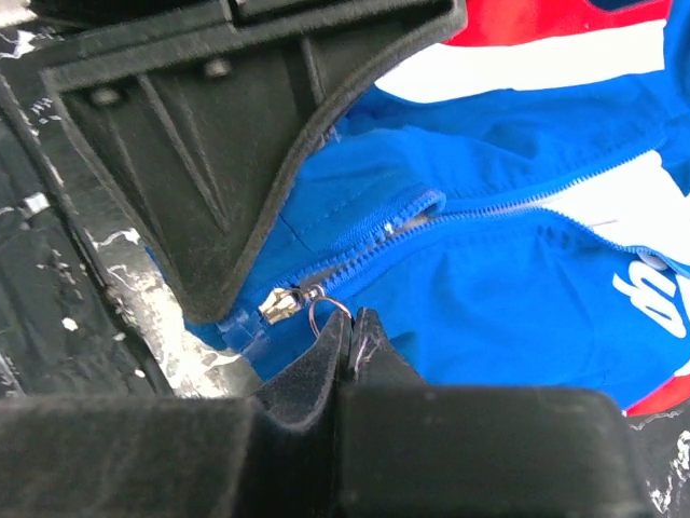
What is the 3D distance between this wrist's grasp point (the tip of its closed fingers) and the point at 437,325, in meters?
0.094

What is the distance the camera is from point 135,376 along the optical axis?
300mm

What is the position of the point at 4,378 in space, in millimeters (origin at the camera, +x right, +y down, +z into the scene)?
(-198, 70, 285)

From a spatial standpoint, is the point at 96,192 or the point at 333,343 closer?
the point at 333,343

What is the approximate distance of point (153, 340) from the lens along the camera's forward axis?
0.301m

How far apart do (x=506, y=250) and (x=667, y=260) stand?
0.394 feet

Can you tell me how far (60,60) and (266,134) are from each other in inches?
1.90

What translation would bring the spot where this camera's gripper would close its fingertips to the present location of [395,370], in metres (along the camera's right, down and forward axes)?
(0.007, 0.003, -0.058)

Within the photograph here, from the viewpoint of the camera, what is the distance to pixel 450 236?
0.240m

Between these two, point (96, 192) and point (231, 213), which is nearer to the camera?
point (231, 213)

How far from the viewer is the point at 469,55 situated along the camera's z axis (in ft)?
0.936

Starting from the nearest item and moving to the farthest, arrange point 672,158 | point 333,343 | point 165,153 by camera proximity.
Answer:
point 333,343 < point 165,153 < point 672,158

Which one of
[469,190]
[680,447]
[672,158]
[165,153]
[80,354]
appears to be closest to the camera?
[165,153]

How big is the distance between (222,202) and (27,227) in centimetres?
21.7

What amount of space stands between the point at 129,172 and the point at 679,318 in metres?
0.310

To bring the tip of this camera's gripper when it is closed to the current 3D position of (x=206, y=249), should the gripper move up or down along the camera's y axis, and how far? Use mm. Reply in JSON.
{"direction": "up", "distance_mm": 22}

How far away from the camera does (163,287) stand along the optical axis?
0.303 meters

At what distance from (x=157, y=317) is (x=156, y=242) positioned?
0.176 m

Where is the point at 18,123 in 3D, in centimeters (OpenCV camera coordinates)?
(-19.2, -8.0, 28.9)

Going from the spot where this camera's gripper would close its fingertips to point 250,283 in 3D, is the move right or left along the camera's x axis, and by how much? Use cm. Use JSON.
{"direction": "left", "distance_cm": 3.5}

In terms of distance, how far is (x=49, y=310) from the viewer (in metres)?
0.292

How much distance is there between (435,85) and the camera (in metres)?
0.282

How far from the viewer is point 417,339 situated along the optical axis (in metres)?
0.225

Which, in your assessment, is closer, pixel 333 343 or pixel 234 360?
pixel 333 343

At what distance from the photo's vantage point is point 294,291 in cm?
16.9

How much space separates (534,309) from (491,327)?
30 mm

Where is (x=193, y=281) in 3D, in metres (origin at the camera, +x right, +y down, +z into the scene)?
(-0.047, 0.007, 0.149)
